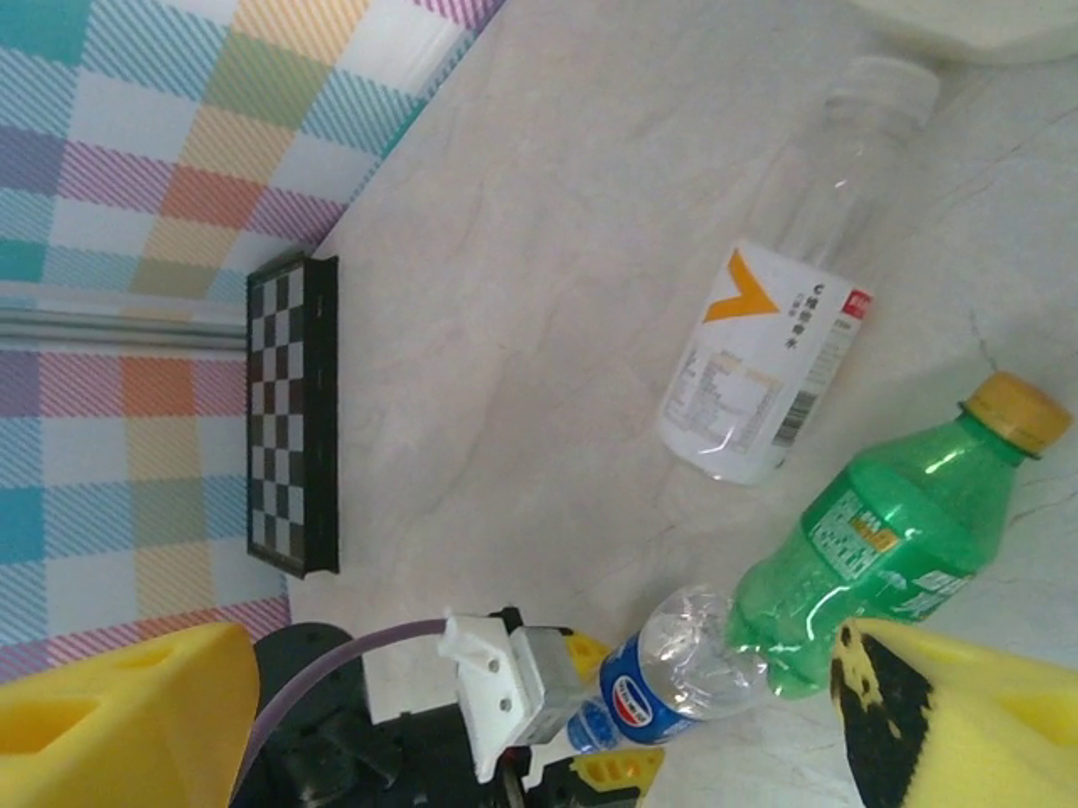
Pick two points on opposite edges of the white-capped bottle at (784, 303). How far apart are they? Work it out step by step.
True size: about 18.6 cm
Opposite edges: (706, 472), (898, 60)
Size in pixels = sqrt((898 - 706)^2 + (472 - 60)^2) = 455 px
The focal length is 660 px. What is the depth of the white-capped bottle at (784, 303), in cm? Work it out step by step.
Distance from the camera = focal length * true size / size in pixels = 660 * 18.6 / 455 = 27.0 cm
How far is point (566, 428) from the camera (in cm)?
46.1
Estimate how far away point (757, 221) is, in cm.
35.1
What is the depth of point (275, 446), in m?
0.770
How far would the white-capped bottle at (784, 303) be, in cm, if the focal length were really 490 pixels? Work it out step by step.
Distance from the camera = focal length * true size / size in pixels = 490 * 18.6 / 455 = 20.0 cm
